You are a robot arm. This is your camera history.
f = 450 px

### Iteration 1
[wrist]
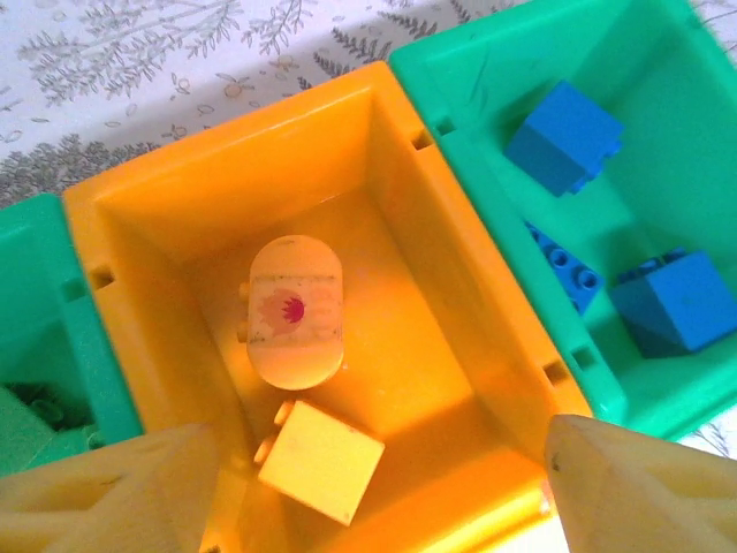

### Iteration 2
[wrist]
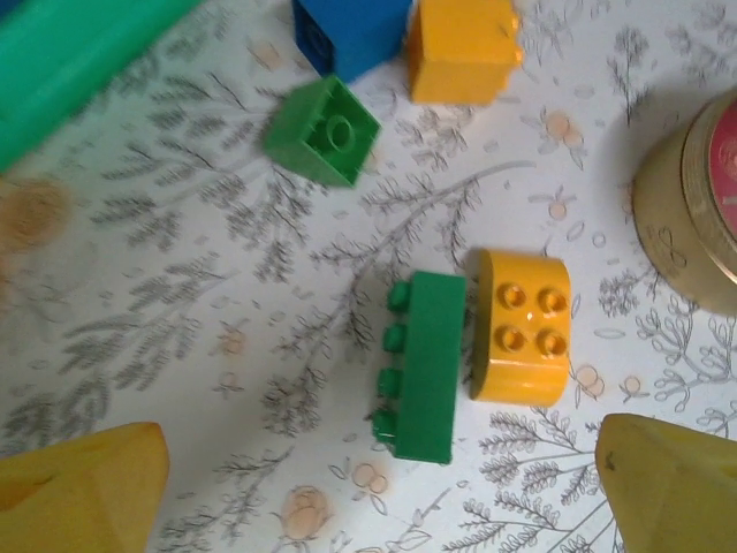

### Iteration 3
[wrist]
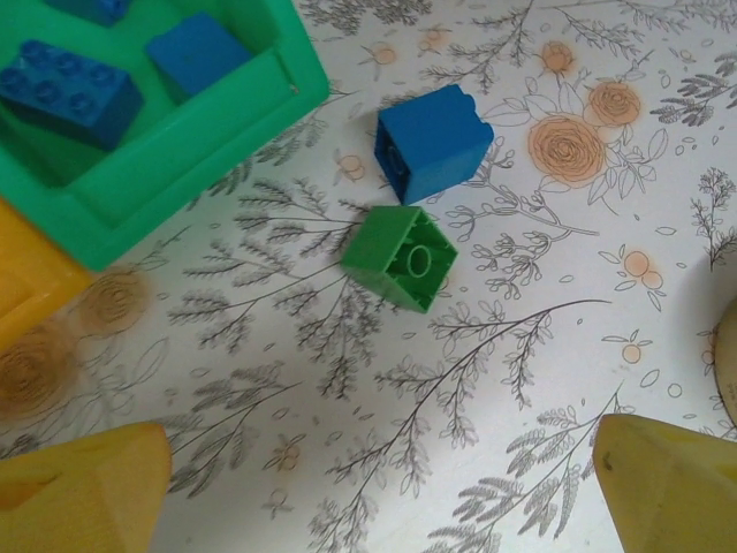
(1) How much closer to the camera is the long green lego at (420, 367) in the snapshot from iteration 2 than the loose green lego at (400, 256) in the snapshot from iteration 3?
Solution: 3.0 cm
